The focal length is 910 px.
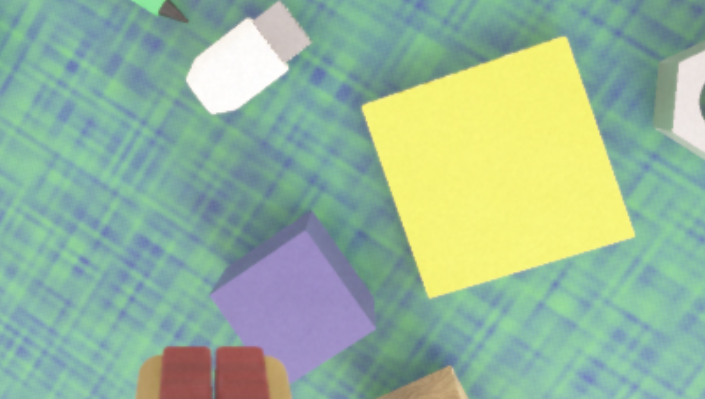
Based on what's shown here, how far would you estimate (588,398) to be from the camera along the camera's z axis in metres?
0.289

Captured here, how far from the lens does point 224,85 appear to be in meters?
0.258

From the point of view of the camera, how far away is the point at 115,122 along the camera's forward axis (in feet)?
0.908

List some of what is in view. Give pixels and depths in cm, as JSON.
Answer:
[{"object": "cube", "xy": [296, 297], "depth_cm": 25.2}, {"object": "tile", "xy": [498, 167], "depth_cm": 27.2}, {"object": "plug", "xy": [247, 58], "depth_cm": 25.7}]

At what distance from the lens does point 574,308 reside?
0.935 ft

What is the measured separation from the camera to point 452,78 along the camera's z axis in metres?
0.268
